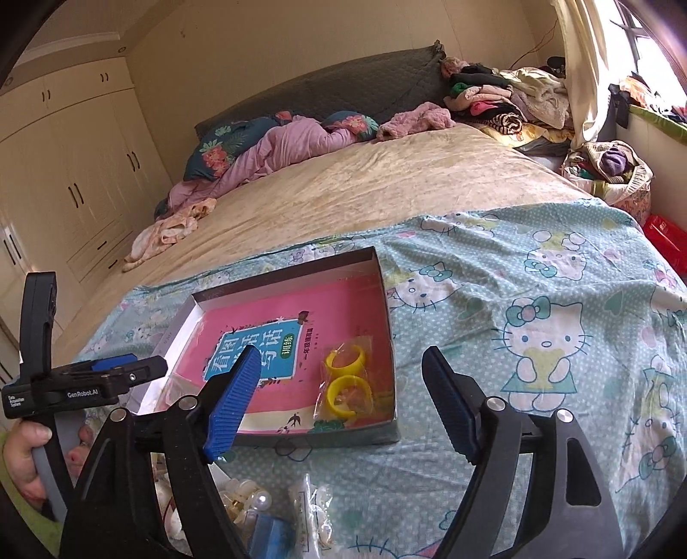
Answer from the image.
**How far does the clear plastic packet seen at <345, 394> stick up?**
roughly 1.9cm

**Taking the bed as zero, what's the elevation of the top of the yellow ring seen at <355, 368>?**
roughly 1.9cm

